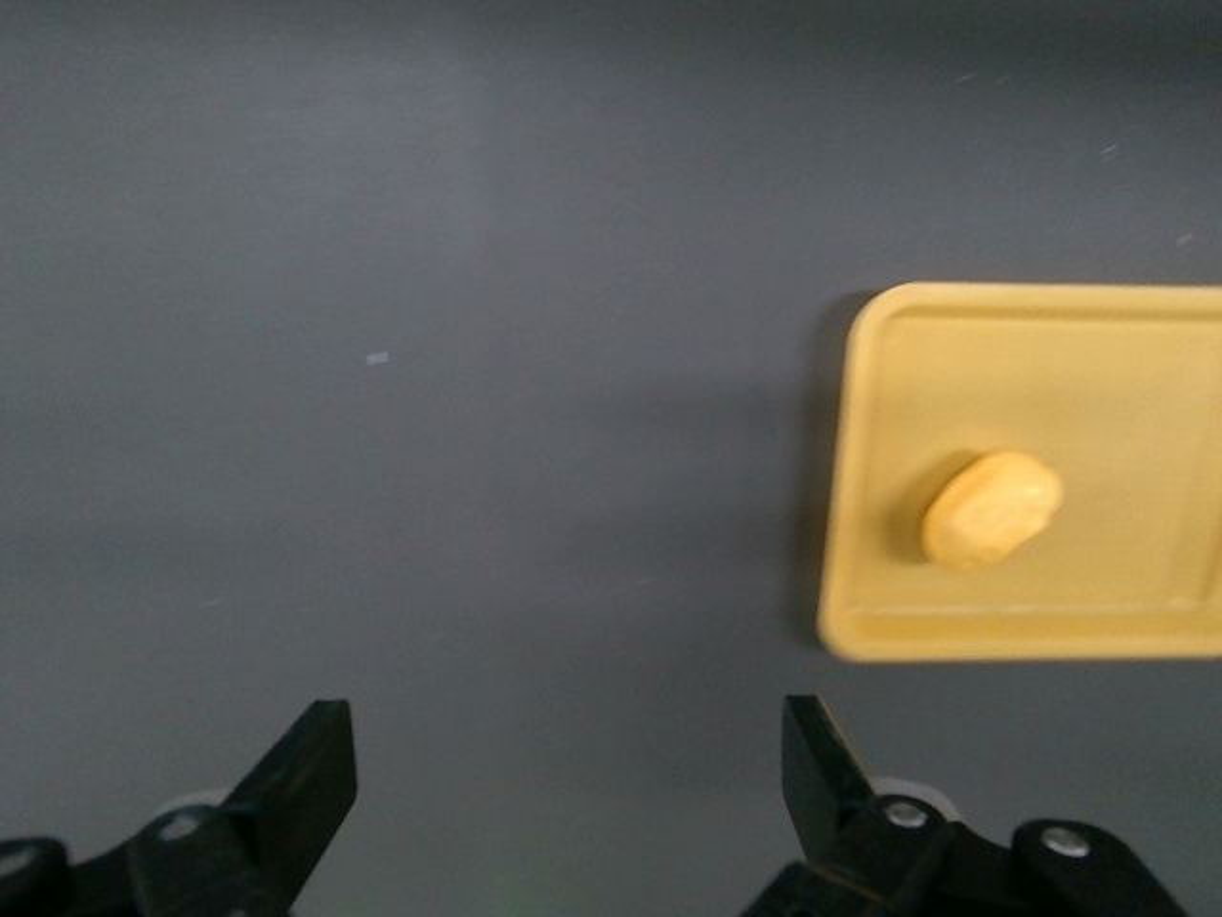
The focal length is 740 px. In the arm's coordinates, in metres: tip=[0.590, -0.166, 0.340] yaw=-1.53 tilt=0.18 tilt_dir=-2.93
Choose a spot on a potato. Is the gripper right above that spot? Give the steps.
Potato: at (990, 507)
Where the gripper would land: (584, 424)
Offset right in the picture ≈ 0.259 m
Offset up in the picture ≈ -0.052 m
Picture right, in the arm's axes = (cos(yaw), sin(yaw)) = (cos(-1.53), sin(-1.53)) = (0.041, -0.999)
Picture up, in the arm's axes = (-sin(yaw), cos(yaw)) = (0.999, 0.041)
Move = offset right * picture right + offset up * picture up = 0.259 * (0.041, -0.999) + (-0.052) * (0.999, 0.041) = (-0.041, -0.261) m
New position = tip + move = (0.590, -0.166) + (-0.041, -0.261) = (0.549, -0.427) m
Length of the move = sqrt((-0.041)^2 + (-0.261)^2) = 0.264 m
Lined up (within 0.02 m)? 0.264 >= 0.02, so no
